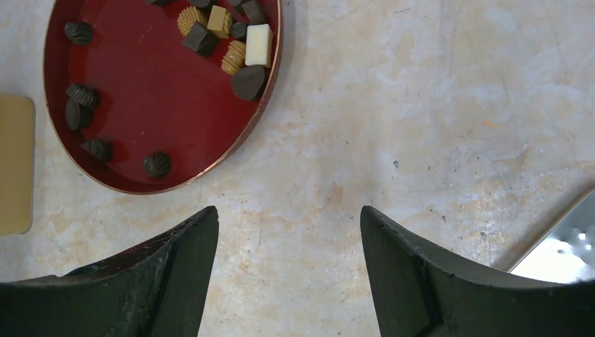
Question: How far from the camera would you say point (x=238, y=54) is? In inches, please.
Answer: 11.1 in

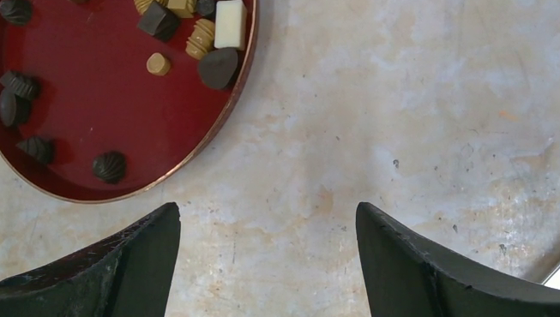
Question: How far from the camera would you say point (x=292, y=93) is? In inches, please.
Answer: 11.1 in

